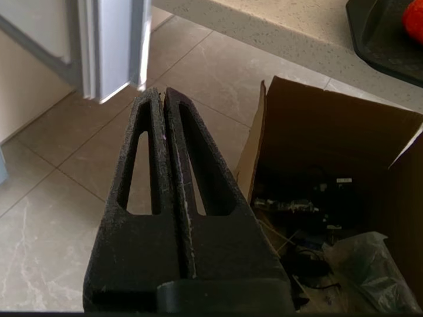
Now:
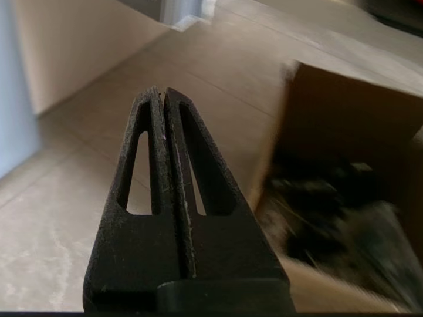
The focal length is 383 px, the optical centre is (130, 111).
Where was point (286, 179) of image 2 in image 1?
[268, 199]
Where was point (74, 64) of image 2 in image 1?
[39, 85]
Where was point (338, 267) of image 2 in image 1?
[325, 289]
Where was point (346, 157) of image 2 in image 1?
[328, 170]
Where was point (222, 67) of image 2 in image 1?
[196, 77]
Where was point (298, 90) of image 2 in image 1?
[277, 105]
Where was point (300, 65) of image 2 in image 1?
[273, 78]
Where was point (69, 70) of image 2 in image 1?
[34, 91]
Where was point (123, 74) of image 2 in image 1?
hidden
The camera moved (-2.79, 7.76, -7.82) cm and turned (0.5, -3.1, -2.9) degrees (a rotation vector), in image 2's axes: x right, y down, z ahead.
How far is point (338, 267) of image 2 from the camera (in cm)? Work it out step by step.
Match in image 1: (325, 289)
Lens distortion: small
Corrected for the turn = (325, 289) rotated by (-0.5, 3.1, 2.9) degrees = (343, 309)
Shift in y = 309 - 267 = 42 px
Pixels from centre = 309 - 111 = 198 px
Depth = (focal length · move down - pixels from centre · move ahead) / shift = (383 · 7.76 - 198 · (-7.82)) / 42 = (2972.08 - (-1548.36)) / 42 = 4520.44 / 42 = 107.6 cm
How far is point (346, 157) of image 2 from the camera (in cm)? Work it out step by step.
Match in image 1: (328, 170)
Lens distortion: small
Corrected for the turn = (328, 170) rotated by (-0.5, 3.1, 2.9) degrees = (352, 186)
Shift in y = 186 - 157 = 29 px
Pixels from centre = 186 - 111 = 75 px
Depth = (focal length · move down - pixels from centre · move ahead) / shift = (383 · 7.76 - 75 · (-7.82)) / 29 = (2972.08 - (-586.5)) / 29 = 3558.58 / 29 = 122.7 cm
